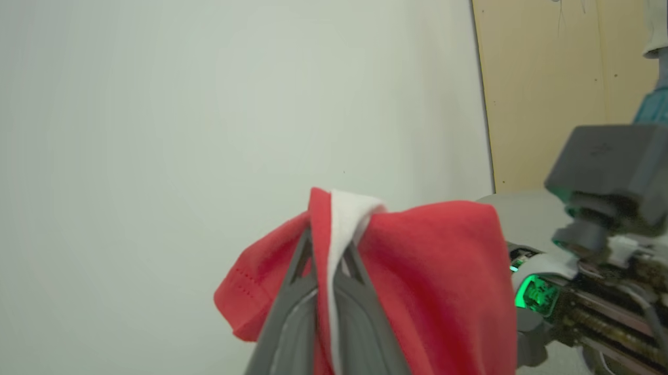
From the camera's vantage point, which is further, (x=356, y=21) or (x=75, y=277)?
(x=356, y=21)

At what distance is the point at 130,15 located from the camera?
644mm

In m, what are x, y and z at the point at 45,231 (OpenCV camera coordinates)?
(-0.521, 0.078, 0.547)

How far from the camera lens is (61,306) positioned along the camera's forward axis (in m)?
0.547

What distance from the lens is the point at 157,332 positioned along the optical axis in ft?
2.117

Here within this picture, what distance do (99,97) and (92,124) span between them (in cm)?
5.3

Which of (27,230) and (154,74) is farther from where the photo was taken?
(154,74)

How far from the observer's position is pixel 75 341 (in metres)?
0.551

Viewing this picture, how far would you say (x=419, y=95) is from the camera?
1.311 metres

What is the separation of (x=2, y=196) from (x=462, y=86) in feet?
5.077

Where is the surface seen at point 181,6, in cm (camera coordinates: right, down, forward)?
(-33.1, -39.4, 70.8)

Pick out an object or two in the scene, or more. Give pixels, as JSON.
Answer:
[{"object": "tan wooden panel", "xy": [541, 82]}, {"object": "clothing", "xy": [436, 290]}]

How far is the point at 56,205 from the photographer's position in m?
0.562

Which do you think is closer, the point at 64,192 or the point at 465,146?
the point at 64,192

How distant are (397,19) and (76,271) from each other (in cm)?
123.5

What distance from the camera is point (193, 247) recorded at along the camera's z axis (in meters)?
0.715

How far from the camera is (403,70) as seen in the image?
1.244 metres
